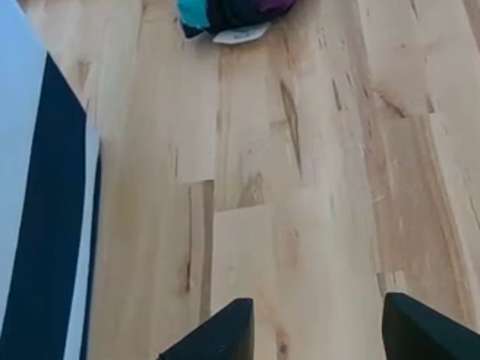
Q1. how far away is the tag near (x=239, y=35) from the camera in this shot
A1. about 461 millimetres

Q2. I want to point straight at the tag near (x=239, y=35). In my camera view, up or down?
A2. up

Q3. lateral delta fingertips to the tag near (x=239, y=35)
A3. 52 millimetres to the left

